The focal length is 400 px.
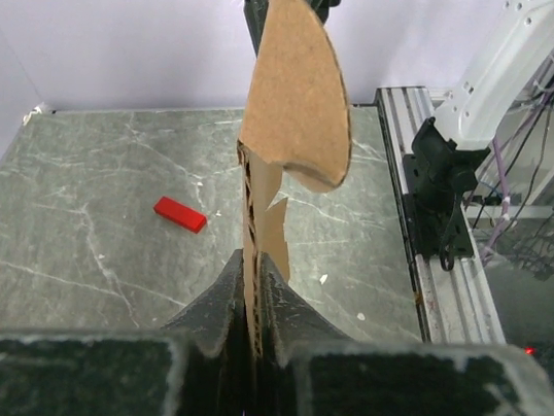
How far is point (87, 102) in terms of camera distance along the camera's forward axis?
2.763 ft

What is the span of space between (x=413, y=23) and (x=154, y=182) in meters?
0.527

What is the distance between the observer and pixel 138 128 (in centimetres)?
77.2

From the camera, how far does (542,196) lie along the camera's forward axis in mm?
1010

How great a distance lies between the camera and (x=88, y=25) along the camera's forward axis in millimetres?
711

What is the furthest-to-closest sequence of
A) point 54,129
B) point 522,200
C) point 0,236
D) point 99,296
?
point 522,200 > point 54,129 > point 0,236 > point 99,296

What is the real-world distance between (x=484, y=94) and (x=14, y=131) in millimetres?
813

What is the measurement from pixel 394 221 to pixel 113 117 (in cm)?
57.3

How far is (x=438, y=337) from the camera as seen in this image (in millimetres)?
512

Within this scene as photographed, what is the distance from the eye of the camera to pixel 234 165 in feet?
2.308

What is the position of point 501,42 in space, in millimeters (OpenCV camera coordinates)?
(228, -168, 419)

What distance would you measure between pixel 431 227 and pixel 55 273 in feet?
1.839

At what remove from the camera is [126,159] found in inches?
28.37

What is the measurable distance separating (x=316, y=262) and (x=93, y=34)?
22.81 inches

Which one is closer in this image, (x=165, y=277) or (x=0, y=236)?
(x=165, y=277)

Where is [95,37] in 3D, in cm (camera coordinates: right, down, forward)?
(-33.7, -31.6, 72.8)

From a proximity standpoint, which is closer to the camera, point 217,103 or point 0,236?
point 0,236

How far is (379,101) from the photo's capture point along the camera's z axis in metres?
0.801

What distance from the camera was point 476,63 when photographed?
0.449 m

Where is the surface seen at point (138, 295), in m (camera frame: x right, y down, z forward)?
(-0.195, 0.122, 0.555)

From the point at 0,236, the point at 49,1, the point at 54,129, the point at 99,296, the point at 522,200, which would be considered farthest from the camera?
the point at 522,200

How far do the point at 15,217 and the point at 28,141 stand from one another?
7.56 inches

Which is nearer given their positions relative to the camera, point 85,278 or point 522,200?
point 85,278
